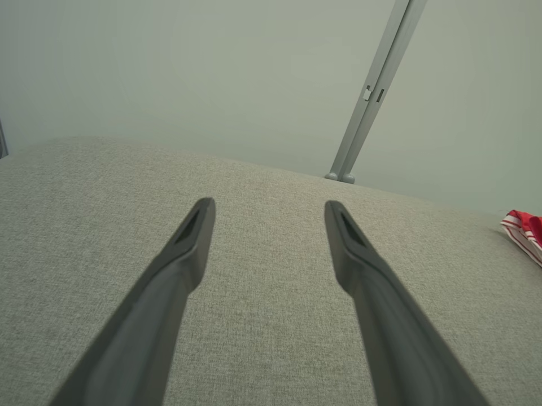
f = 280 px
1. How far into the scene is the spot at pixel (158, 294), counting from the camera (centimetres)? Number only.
7.1
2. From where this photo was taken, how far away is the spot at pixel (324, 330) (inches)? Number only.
8.7
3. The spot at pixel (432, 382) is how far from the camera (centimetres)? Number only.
5.7
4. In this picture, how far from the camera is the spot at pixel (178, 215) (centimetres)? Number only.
28.1
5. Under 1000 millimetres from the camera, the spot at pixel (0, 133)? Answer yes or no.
Yes
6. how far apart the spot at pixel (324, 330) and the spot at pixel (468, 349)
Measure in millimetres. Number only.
130
